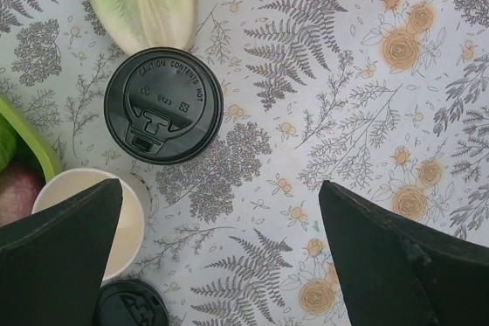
For this image, determine the depth of the black lid @ column 163, row 100. Tell me briefly. Answer: Depth: 25.2 cm.
How broad is the black lid @ column 163, row 100? Tell me briefly. Answer: Roughly 8.6 cm.
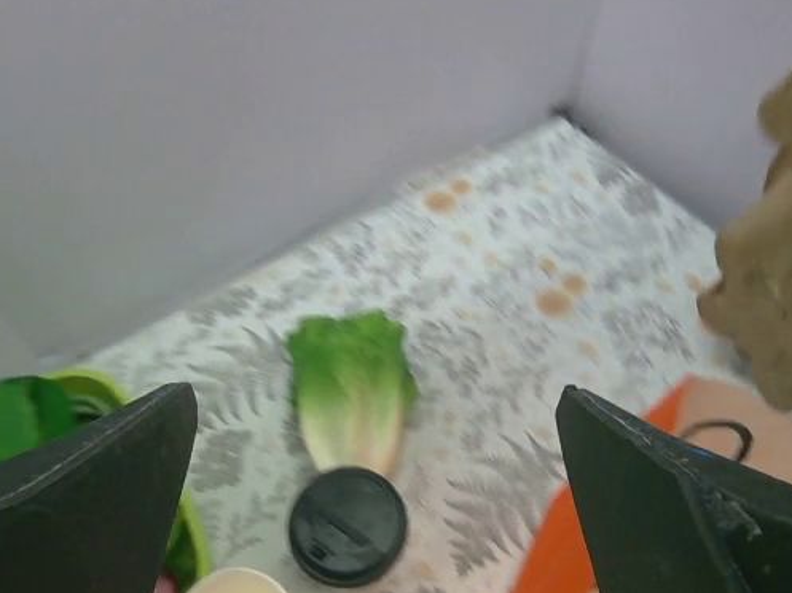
For this image, determine the depth of the black lid @ column 348, row 520. Tell me briefly. Answer: Depth: 45.8 cm.
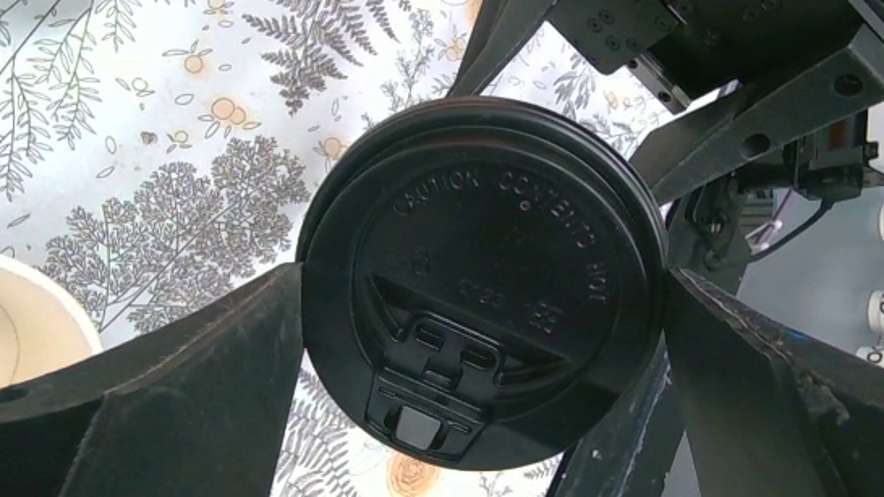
For this image, determine the depth of the lid @ column 481, row 251. Tell me briefly. Answer: Depth: 13.7 cm.
